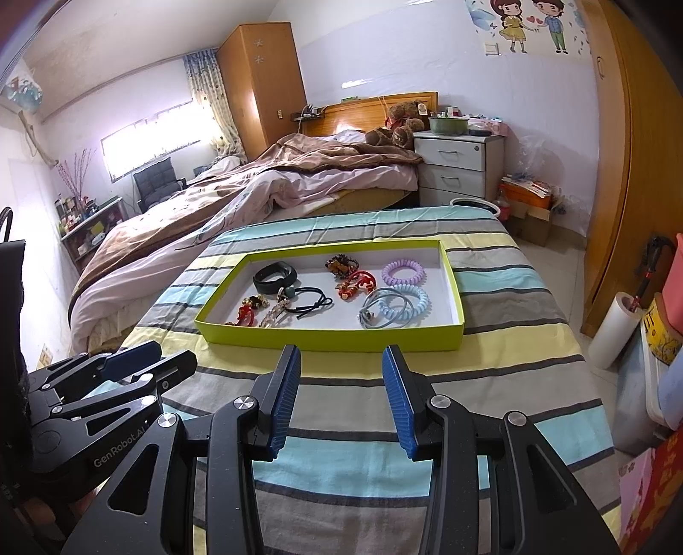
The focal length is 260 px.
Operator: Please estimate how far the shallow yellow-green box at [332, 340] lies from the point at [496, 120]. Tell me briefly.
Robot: Approximately 1547 mm.
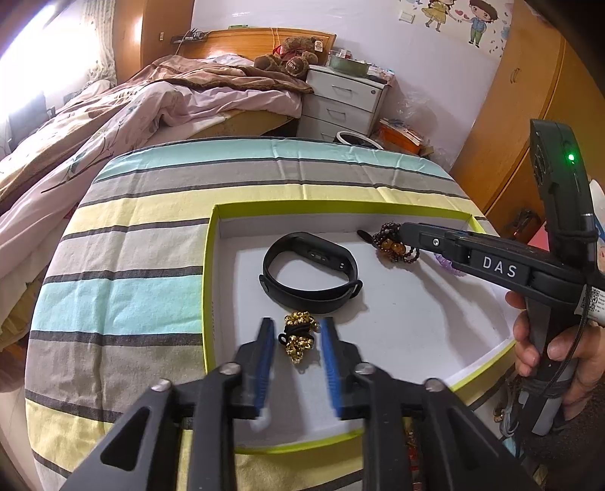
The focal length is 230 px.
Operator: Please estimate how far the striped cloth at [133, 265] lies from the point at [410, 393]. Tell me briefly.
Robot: Approximately 190 mm.
